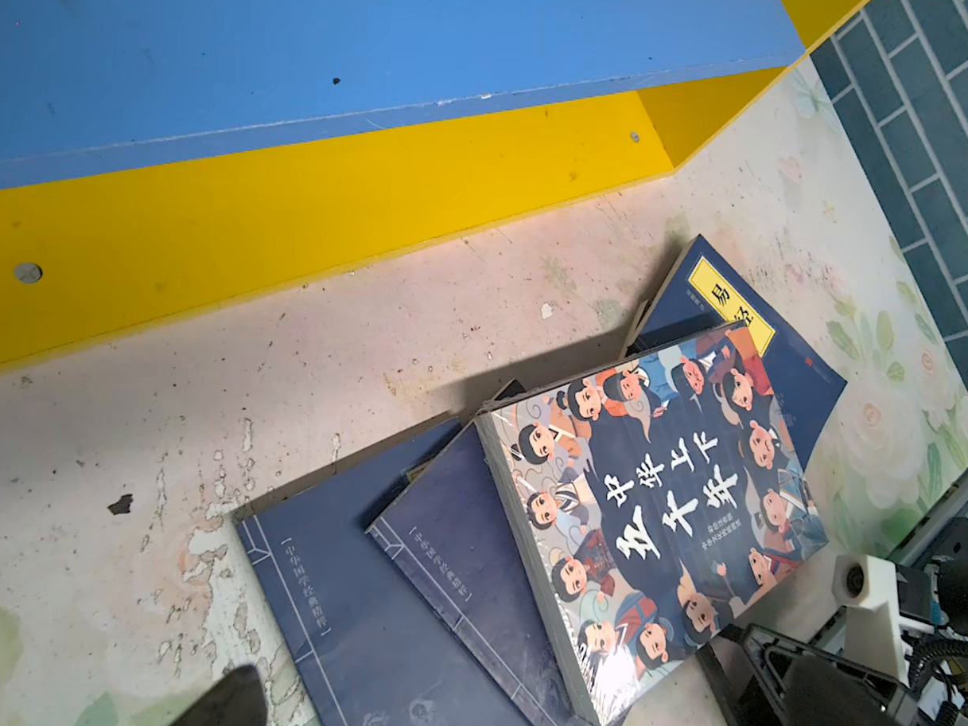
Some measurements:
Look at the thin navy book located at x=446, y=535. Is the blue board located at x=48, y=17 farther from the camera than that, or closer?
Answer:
Closer
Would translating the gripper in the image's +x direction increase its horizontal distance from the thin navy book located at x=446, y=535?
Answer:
Yes
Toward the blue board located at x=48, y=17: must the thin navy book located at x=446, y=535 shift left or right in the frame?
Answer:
Left
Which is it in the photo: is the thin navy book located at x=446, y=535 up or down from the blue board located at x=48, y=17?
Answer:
Down
